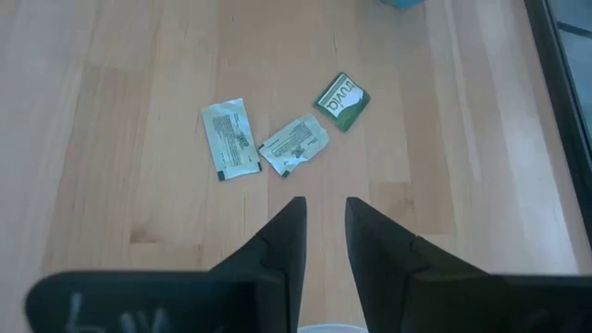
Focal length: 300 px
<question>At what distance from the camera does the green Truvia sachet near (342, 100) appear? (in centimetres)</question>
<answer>28.3</answer>
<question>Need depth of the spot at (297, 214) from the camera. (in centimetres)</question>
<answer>8.6</answer>
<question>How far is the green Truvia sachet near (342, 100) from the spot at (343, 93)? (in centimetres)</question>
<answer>0.7</answer>
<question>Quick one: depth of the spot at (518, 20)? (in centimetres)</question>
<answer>42.1</answer>
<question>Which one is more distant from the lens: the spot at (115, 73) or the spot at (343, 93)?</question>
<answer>spot at (343, 93)</answer>
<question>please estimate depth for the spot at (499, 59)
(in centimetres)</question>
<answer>38.4</answer>
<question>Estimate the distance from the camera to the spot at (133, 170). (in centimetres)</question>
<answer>21.1</answer>
